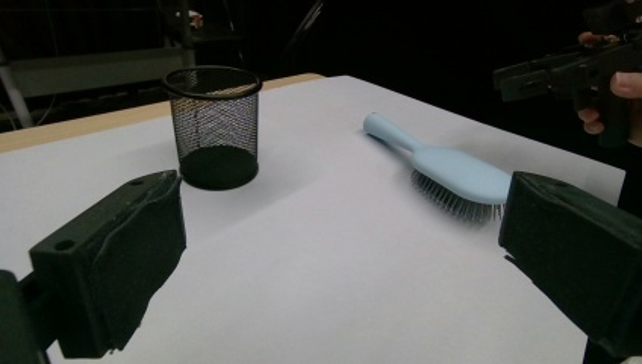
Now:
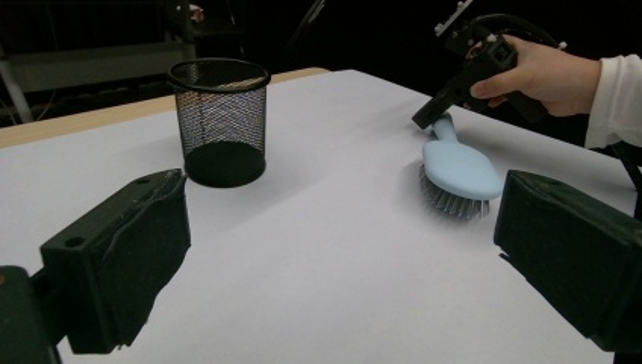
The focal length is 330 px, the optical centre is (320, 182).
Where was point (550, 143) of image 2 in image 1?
[539, 147]
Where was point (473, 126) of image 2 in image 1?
[463, 131]
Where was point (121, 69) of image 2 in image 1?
[121, 74]
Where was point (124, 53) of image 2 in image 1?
[124, 59]
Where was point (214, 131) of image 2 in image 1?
[208, 135]
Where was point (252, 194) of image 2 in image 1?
[245, 196]
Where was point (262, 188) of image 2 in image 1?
[256, 191]
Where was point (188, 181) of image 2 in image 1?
[183, 183]
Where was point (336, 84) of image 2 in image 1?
[331, 89]
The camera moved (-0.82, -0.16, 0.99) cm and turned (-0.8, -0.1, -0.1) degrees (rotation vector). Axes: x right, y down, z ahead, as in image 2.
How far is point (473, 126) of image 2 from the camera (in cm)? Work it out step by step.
Same point in image 1: (463, 131)
Lens distortion: small
With the camera's turn undone = (463, 131) rotated by (0.8, 0.1, 0.1) degrees = (464, 126)
Parallax in x = 464 - 473 = -9 px, too small to triangulate
Depth by eye ≈ 51.4 cm
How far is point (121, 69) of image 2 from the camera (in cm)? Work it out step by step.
Same point in image 1: (121, 74)
Lens distortion: small
With the camera's turn undone = (121, 74) rotated by (0.8, 0.1, 0.1) degrees = (121, 69)
Parallax in x = 121 - 121 = 0 px, too small to triangulate
Depth by eye ≈ 150.9 cm
